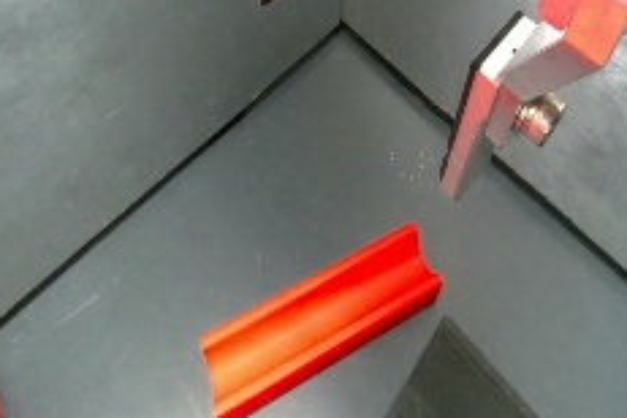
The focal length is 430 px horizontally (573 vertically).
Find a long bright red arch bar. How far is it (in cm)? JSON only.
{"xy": [294, 335], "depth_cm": 26.7}
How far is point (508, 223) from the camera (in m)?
0.320
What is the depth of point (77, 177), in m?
0.299
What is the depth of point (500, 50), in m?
0.120
